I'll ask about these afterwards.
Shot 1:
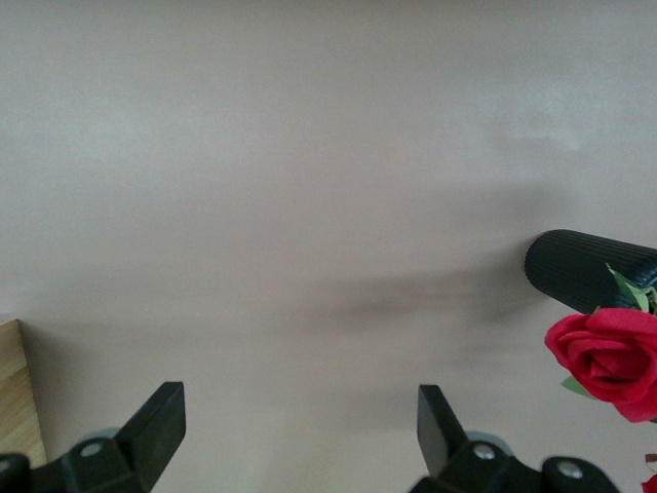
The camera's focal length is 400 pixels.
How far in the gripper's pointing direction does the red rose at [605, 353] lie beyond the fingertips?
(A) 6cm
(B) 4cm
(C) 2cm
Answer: A
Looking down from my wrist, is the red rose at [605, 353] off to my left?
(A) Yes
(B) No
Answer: B
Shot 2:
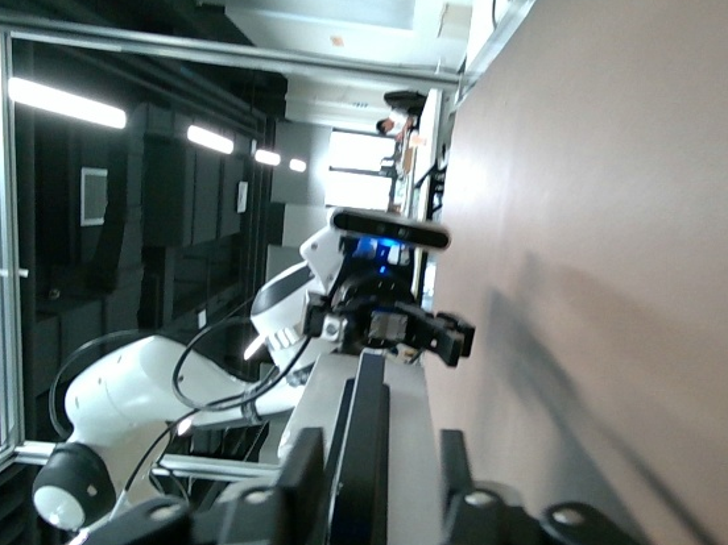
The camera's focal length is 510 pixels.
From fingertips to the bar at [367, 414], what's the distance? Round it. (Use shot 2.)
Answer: 2cm
